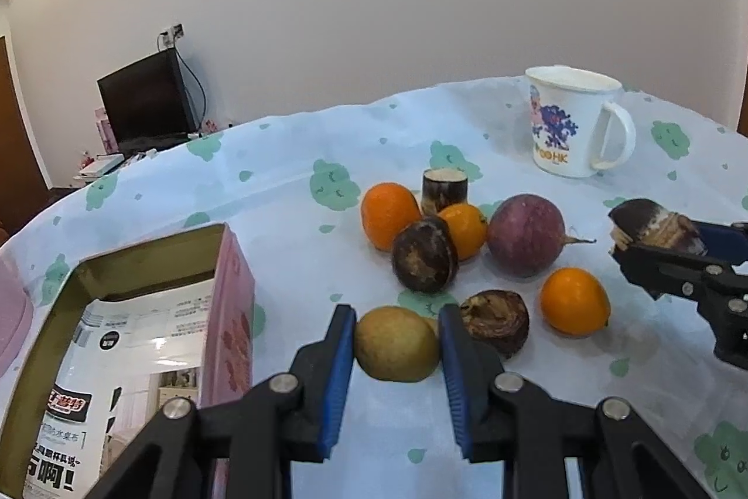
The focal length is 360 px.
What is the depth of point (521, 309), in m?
0.173
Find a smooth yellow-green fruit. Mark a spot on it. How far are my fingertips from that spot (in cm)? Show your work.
Where the fingertips would meet: pixel (397, 318), depth ≈ 13.1 cm
Smooth yellow-green fruit: pixel (395, 345), depth ≈ 10.2 cm
Forward = object depth − fingertip depth = 10.2 − 13.1 = -2.9 cm
Right of the fingertips ≈ -0.1 cm
Down from the fingertips ≈ 0.1 cm
Distance = √(forward² + right² + down²) = √((-2.9)² + (-0.1)² + 0.1²) = 2.9 cm
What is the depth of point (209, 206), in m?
0.309
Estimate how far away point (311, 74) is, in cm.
132.5
